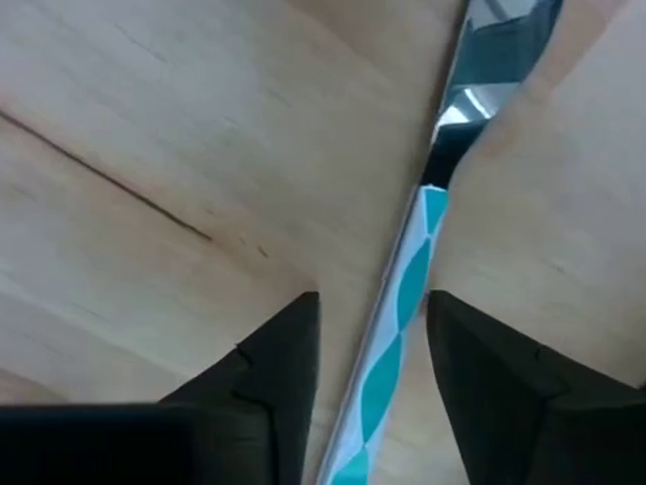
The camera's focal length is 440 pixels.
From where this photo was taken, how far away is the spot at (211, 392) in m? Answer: 0.061 m
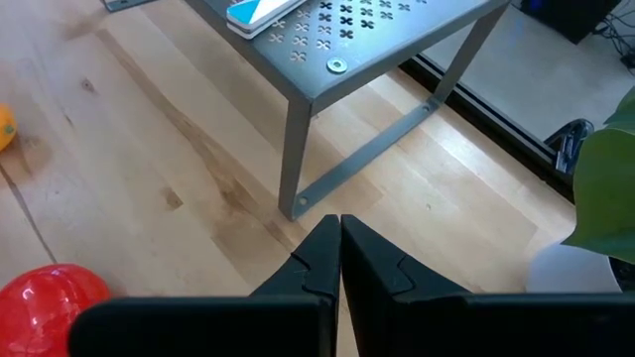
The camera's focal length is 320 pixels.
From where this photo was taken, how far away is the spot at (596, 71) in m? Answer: 1.944 m
